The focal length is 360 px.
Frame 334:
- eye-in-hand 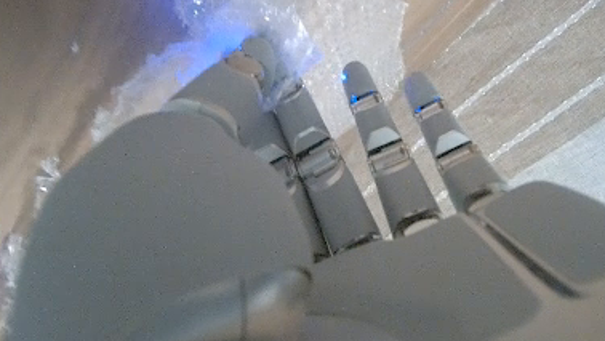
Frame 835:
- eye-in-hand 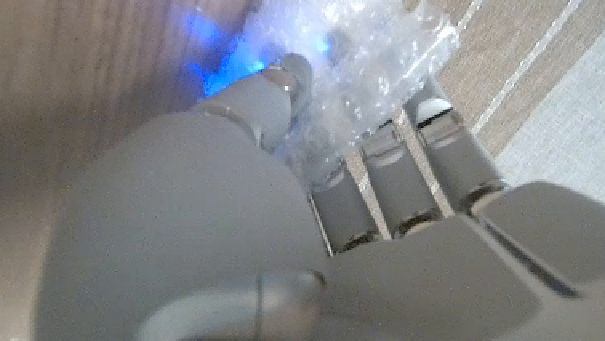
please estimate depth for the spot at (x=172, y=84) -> 5.1 inches
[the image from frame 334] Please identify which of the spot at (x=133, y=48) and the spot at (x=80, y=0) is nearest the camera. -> The spot at (x=80, y=0)
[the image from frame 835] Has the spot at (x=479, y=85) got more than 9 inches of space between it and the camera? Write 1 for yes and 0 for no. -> 1
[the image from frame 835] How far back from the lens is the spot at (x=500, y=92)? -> 20.8 inches
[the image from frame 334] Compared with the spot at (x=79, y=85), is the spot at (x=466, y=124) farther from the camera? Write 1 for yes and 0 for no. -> 1
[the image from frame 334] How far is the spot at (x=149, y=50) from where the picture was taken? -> 6.2 inches
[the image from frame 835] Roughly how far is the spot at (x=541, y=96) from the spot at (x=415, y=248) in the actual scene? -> 22.4 inches
